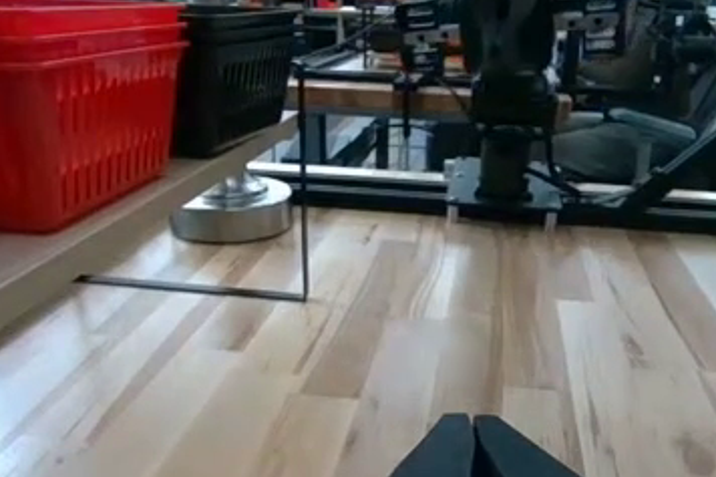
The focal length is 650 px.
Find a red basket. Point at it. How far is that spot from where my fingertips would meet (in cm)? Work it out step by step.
Where the fingertips would meet: pixel (483, 448), depth ≈ 11.0 cm
Red basket: pixel (53, 127), depth ≈ 21.2 cm
Ahead = object depth − fingertip depth = 21.2 − 11.0 = 10.2 cm
Right of the fingertips ≈ -13.1 cm
Down from the fingertips ≈ -8.7 cm
Straight-line distance = √(ahead² + right² + down²) = √(10.2² + (-13.1)² + (-8.7)²) = 18.7 cm
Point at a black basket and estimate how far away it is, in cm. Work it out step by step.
Location: (238, 63)
Opposite edges: (230, 146), (239, 9)
Apparent span = √((239 − 230)² + (146 − 9)²) = 137 px
Physical span ≈ 6.7 cm
Depth = focal length × physical span / apparent span = 650 × 6.7 / 137 = 31.8 cm
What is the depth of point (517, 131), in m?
0.701
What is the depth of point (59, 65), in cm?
20.3
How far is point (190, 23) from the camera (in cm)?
29.2
